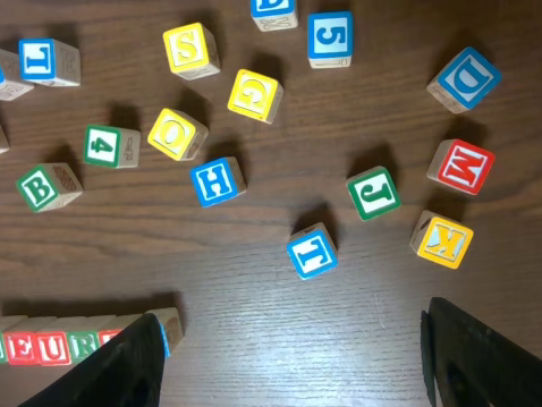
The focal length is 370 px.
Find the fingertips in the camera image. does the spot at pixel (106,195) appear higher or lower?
higher
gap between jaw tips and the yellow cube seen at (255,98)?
approx. 20cm
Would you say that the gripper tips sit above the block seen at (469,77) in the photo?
no
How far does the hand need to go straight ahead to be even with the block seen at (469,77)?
approx. 18cm
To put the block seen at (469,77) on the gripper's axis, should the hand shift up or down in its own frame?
up
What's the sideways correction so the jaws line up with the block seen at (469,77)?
12cm to the right
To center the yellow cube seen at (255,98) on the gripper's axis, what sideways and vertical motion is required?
2cm to the left / 3cm up
